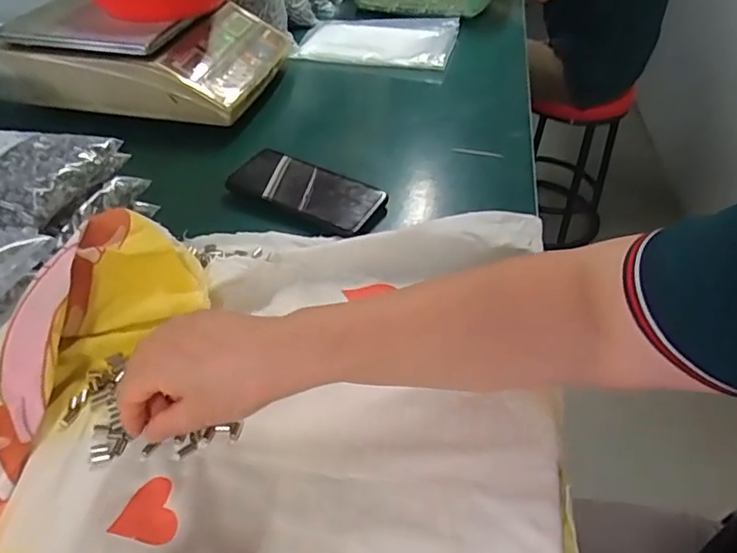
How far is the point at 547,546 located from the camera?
32.3 centimetres

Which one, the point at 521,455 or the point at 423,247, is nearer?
the point at 521,455

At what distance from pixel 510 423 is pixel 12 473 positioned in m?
0.323

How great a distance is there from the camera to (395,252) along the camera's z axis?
48.6 cm

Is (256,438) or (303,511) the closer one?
(303,511)

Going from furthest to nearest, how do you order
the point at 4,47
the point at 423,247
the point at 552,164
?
the point at 552,164 → the point at 4,47 → the point at 423,247

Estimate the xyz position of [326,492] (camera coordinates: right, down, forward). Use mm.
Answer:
(-26, 132, 345)

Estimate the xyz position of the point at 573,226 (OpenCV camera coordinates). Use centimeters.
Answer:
(58.6, -14.5, 159.1)

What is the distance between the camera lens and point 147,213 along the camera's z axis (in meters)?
0.546

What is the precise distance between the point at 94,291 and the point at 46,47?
40.1 cm

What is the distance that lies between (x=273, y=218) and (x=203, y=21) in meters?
0.346

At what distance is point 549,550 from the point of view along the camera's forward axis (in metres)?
0.322

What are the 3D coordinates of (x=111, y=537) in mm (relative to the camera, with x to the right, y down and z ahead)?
(-150, 152, 325)

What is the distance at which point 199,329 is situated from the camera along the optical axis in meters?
0.320

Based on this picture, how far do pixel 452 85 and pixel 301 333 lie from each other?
59.3 cm

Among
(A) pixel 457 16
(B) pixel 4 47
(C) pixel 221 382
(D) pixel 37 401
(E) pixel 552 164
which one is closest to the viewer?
(C) pixel 221 382

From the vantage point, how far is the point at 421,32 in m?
0.915

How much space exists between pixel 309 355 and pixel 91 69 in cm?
52.6

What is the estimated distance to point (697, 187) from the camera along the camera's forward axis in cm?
184.1

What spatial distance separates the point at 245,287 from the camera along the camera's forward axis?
458 mm

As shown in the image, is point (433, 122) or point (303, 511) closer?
point (303, 511)

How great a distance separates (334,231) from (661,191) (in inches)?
63.33

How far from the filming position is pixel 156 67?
0.634 m
